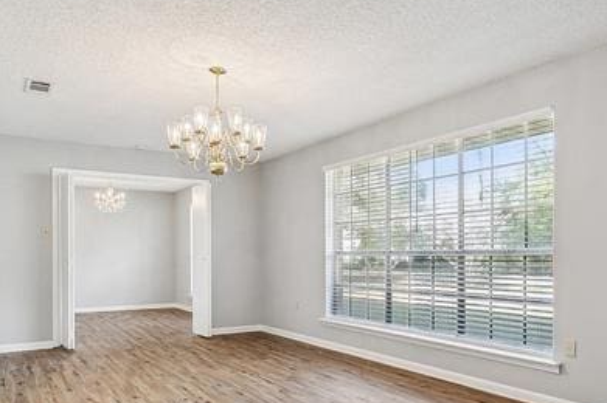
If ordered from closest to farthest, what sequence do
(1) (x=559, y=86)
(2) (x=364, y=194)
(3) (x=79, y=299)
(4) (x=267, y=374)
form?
(1) (x=559, y=86) → (4) (x=267, y=374) → (2) (x=364, y=194) → (3) (x=79, y=299)

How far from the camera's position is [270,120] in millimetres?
5330

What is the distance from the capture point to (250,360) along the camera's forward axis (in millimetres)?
5334

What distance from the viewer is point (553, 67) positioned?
12.7 feet

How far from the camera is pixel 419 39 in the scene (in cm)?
344

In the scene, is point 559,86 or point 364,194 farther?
point 364,194

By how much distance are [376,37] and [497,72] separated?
4.08 ft

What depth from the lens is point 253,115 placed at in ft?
16.9

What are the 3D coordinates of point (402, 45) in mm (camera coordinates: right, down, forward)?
(685, -1079, 3538)

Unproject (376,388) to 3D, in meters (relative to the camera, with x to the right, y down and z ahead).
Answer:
(0.63, 1.63, 4.19)

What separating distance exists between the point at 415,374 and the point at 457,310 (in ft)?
2.50

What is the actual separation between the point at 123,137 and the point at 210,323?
284 centimetres

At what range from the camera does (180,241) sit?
1028 cm

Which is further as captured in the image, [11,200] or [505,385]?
[11,200]

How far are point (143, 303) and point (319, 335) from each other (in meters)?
5.37

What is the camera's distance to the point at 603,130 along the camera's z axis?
3.54m

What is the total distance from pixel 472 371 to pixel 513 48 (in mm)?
2612

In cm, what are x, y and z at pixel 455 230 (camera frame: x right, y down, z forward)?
(139, 27, 457)

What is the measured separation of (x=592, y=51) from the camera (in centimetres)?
364

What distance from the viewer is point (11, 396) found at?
12.9 feet

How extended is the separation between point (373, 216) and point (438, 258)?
3.55 ft

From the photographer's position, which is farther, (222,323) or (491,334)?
(222,323)

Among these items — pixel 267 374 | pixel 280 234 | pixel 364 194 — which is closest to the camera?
pixel 267 374
